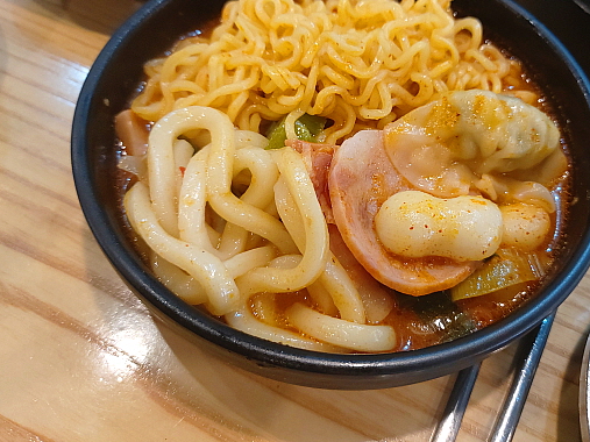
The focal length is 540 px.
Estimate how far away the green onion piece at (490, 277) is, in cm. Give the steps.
Opposite edges: (450, 292), (539, 266)
True span ~ 2.7 cm
Span in pixels = sqrt((539 - 450)**2 + (292 - 266)**2) = 93 px
Depth = focal length * true span / span in pixels = 540 * 2.7 / 93 = 15.7 cm
